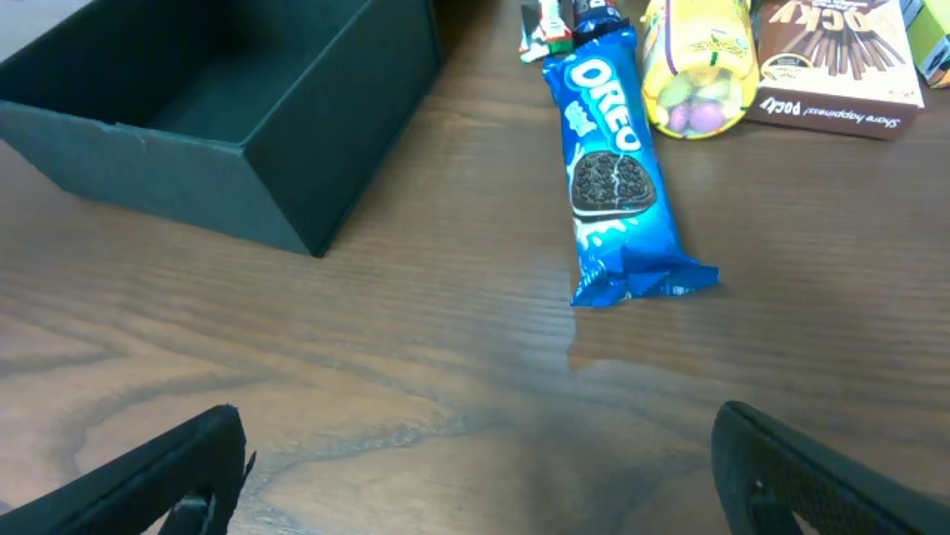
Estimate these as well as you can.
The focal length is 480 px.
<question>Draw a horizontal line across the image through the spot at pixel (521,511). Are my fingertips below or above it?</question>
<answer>In the image, the fingertips are above the spot at pixel (521,511).</answer>
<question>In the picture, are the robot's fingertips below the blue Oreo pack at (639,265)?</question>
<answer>Yes.</answer>
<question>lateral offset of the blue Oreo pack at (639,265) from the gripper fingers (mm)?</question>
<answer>Best guess: 68 mm to the right.</answer>
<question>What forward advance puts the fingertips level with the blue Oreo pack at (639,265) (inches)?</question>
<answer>4.2 in ahead.</answer>
